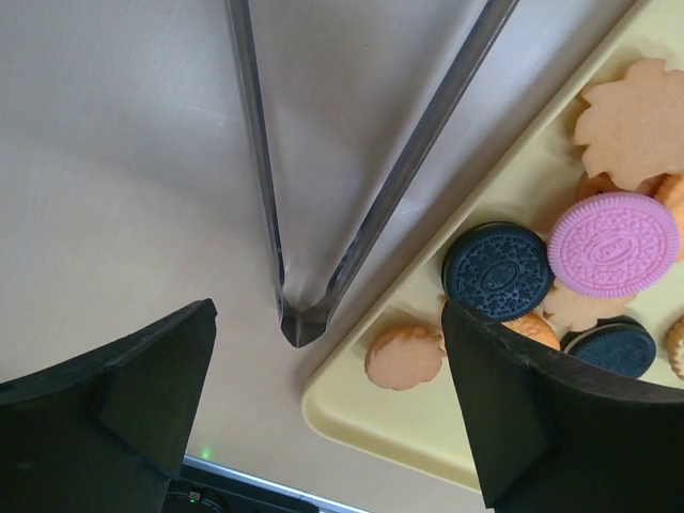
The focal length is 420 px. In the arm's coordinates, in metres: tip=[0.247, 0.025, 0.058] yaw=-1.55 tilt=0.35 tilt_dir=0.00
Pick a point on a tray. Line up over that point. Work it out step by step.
Tray: at (412, 428)
Spot straight below the gripper: (331, 243)
Gap right in the picture ≈ 0.047 m
Gap up in the picture ≈ -0.135 m
Picture right, in the arm's axes = (cos(yaw), sin(yaw)) = (cos(-1.55), sin(-1.55)) = (0.021, -1.000)
Picture up, in the arm's axes = (-sin(yaw), cos(yaw)) = (1.000, 0.021)
Move = gap right · picture right + gap up · picture up = 0.047 · (0.021, -1.000) + (-0.135) · (1.000, 0.021) = (-0.134, -0.050) m
New position = tip + move = (0.247, 0.025) + (-0.134, -0.050) = (0.113, -0.025) m
Distance to move = √((-0.134)² + (-0.050)²) = 0.143 m
Lined up to begin with (within 0.02 m)? 0.143 ≥ 0.02, so no
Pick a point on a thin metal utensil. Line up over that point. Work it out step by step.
Thin metal utensil: at (302, 326)
Spot straight below the gripper: (331, 243)
Gap right in the picture ≈ -0.016 m
Gap up in the picture ≈ -0.047 m
Picture right, in the arm's axes = (cos(yaw), sin(yaw)) = (cos(-1.55), sin(-1.55)) = (0.021, -1.000)
Picture up, in the arm's axes = (-sin(yaw), cos(yaw)) = (1.000, 0.021)
Move = gap right · picture right + gap up · picture up = -0.016 · (0.021, -1.000) + (-0.047) · (1.000, 0.021) = (-0.047, 0.015) m
New position = tip + move = (0.247, 0.025) + (-0.047, 0.015) = (0.200, 0.040) m
Distance to move = √((-0.047)² + 0.015²) = 0.049 m
Lined up to begin with (within 0.02 m)? 0.049 ≥ 0.02, so no
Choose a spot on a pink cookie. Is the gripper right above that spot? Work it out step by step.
Pink cookie: at (613, 245)
Spot straight below the gripper: (331, 243)
Gap right in the picture ≈ 0.111 m
Gap up in the picture ≈ 0.013 m
Picture right, in the arm's axes = (cos(yaw), sin(yaw)) = (cos(-1.55), sin(-1.55)) = (0.021, -1.000)
Picture up, in the arm's axes = (-sin(yaw), cos(yaw)) = (1.000, 0.021)
Move = gap right · picture right + gap up · picture up = 0.111 · (0.021, -1.000) + 0.013 · (1.000, 0.021) = (0.015, -0.111) m
New position = tip + move = (0.247, 0.025) + (0.015, -0.111) = (0.262, -0.086) m
Distance to move = √(0.015² + (-0.111)²) = 0.112 m
Lined up (within 0.02 m)? 0.112 ≥ 0.02, so no
